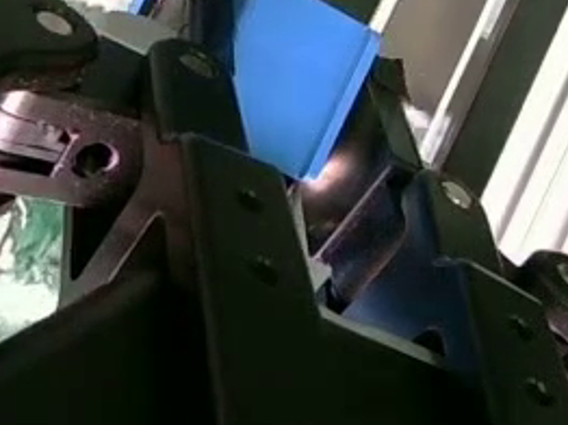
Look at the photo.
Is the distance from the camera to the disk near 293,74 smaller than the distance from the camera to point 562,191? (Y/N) Y
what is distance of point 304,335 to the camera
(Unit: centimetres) around 7.9 centimetres
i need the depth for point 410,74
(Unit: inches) around 15.8 inches
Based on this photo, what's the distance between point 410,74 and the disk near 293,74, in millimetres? around 279 millimetres
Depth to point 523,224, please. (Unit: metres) around 0.531 metres
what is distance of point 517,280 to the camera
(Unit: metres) around 0.123 metres
